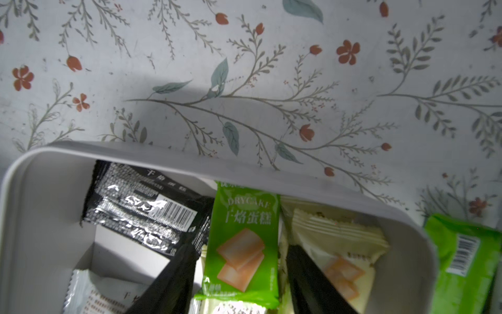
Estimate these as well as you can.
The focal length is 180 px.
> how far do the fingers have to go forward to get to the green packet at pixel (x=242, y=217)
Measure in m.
0.017 m more.
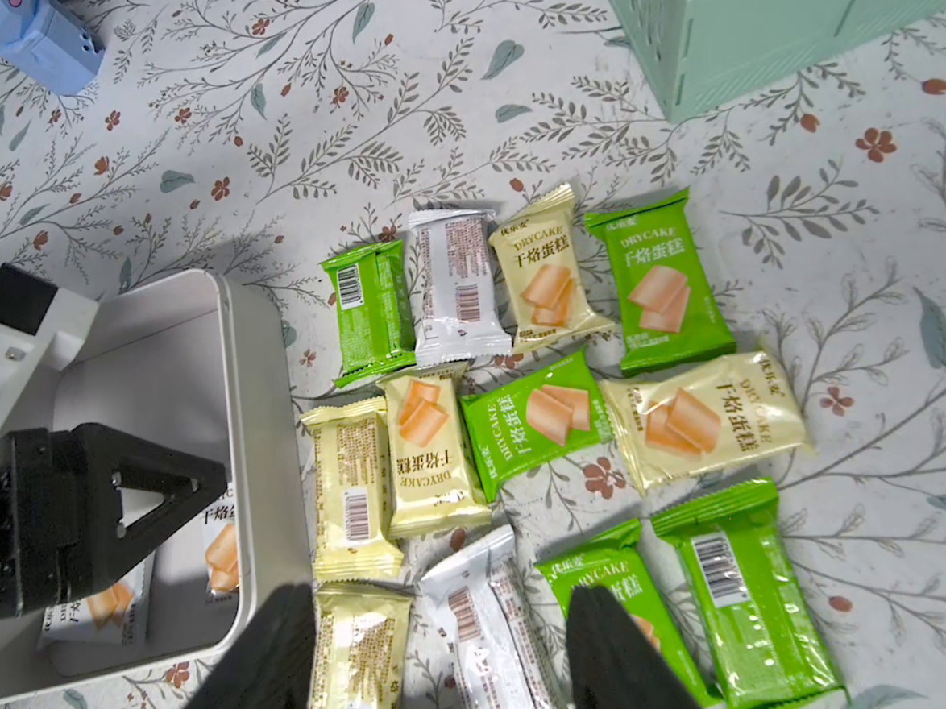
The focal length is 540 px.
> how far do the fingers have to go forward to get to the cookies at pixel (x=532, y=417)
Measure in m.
0.164 m more.
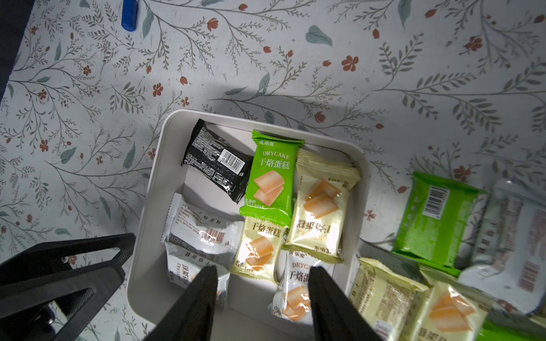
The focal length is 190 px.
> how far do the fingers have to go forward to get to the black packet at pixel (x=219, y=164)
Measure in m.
0.125 m more.
